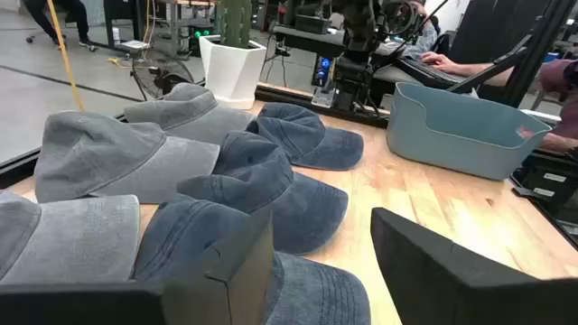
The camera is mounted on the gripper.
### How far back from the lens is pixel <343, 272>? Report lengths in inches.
about 10.4 inches

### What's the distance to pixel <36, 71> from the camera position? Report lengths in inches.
about 124.1 inches

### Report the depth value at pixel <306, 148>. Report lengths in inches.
about 19.6 inches

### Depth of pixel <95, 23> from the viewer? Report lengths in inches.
about 168.8 inches

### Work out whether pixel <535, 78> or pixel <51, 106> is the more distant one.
pixel <51, 106>

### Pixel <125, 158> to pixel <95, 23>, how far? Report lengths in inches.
about 205.5 inches

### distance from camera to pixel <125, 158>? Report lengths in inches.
about 13.7 inches

